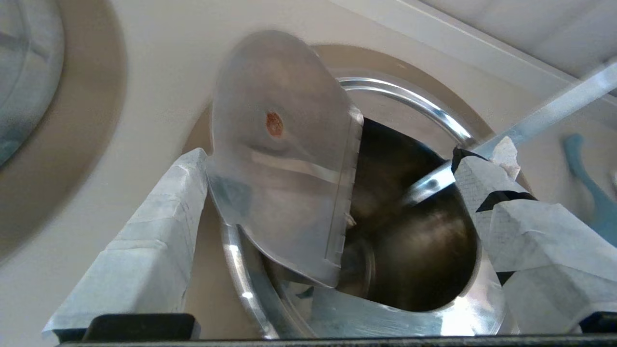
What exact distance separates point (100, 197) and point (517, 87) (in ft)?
1.33

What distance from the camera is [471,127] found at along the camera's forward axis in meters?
0.28

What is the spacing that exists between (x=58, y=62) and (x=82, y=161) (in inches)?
2.52

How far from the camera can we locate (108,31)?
0.20 meters

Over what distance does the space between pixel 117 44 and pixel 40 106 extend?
5.9 cm

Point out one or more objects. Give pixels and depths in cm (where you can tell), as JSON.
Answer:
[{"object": "countertop well", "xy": [414, 103], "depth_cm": 26.2}, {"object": "straight utensil handle", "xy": [544, 115]}, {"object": "stainless lid", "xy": [282, 154]}]

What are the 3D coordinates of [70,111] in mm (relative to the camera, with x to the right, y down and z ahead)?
(-135, -36, 172)

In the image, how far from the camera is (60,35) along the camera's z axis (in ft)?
0.60

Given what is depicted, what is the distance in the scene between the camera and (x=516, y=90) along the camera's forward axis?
0.34m

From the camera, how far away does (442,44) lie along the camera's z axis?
12.23 inches

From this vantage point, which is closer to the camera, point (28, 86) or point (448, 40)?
point (28, 86)

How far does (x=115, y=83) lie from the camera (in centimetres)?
18.7

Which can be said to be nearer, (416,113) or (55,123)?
(55,123)

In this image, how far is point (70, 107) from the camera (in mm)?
173

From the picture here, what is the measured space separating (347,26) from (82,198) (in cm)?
24.1

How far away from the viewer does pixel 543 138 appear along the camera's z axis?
0.34m

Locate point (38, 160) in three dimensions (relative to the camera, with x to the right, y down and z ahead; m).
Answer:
(-0.140, -0.007, 0.158)

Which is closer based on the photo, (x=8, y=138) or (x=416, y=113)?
(x=8, y=138)
